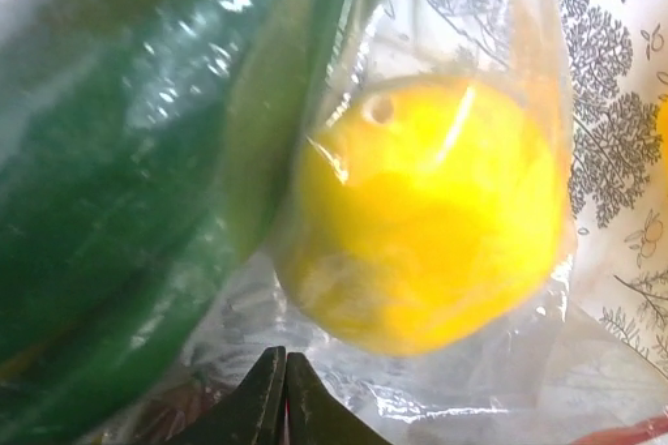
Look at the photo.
| the yellow fruit at <423, 225> width across | 3.2in |
